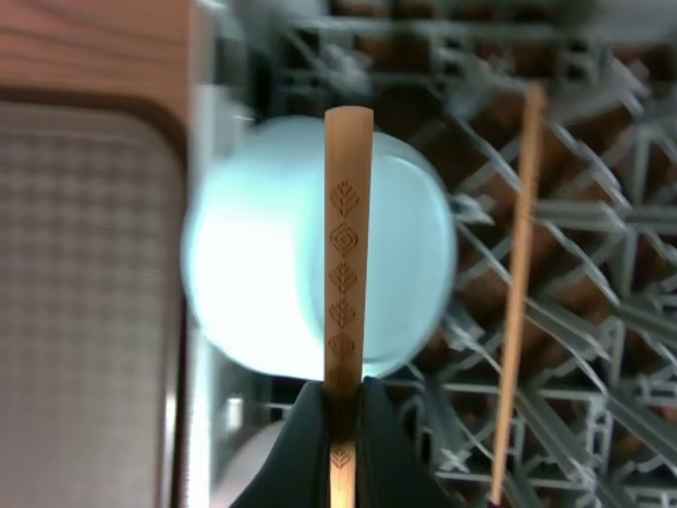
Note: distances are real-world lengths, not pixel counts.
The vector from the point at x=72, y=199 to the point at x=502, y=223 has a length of 261mm.
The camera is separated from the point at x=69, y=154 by 280mm.
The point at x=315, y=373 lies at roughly 182mm from the camera.
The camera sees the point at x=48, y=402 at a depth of 299mm.
